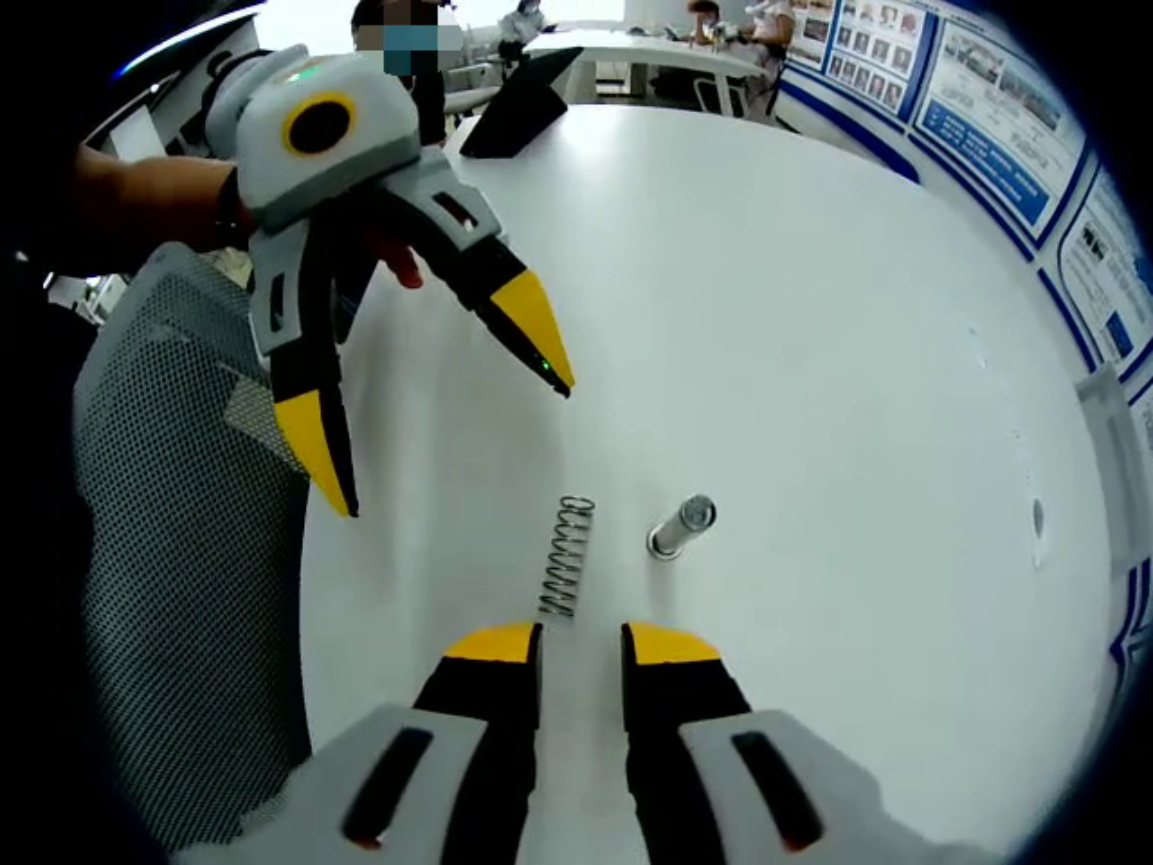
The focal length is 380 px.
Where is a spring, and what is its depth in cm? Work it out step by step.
Location: (573, 518)
Edges: (554, 616), (578, 497)
Span in the image = √((578 - 554)² + (616 - 497)²) = 121 px
Real span ≈ 5.4 cm
Depth = focal length · real span / span in the image = 380 · 5.4 / 121 = 17.0 cm
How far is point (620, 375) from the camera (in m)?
0.198
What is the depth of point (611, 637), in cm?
14.6
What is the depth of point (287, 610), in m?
0.161
